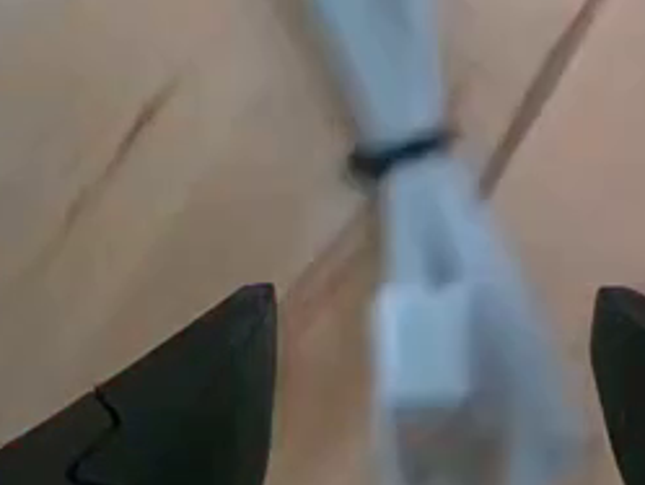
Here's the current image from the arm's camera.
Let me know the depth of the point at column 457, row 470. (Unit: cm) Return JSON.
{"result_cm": 15.7}

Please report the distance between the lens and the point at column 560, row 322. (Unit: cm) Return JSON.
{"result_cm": 16.5}

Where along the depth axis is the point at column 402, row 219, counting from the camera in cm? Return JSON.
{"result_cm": 14.9}

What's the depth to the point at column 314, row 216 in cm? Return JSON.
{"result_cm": 15.7}

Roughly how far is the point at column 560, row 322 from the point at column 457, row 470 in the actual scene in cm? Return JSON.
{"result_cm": 3.5}

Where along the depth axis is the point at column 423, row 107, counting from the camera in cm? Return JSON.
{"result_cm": 15.0}

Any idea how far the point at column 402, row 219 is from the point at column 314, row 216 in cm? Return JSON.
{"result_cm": 1.7}

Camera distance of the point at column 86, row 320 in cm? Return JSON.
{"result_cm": 14.8}

